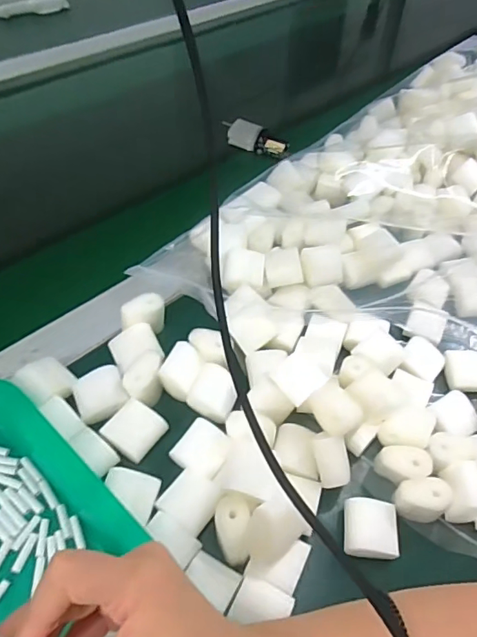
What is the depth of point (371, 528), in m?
0.33
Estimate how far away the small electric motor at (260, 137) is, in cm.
62.8
